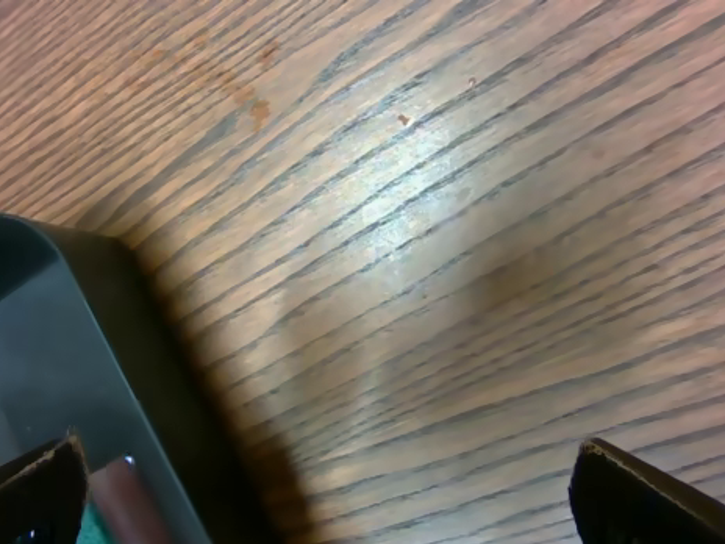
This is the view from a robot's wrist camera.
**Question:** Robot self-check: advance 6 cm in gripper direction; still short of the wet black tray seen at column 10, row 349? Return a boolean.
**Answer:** True

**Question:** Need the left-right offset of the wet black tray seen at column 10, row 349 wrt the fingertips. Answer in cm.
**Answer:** left 12.7

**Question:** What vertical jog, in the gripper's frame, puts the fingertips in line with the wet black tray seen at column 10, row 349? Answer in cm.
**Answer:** down 3.8

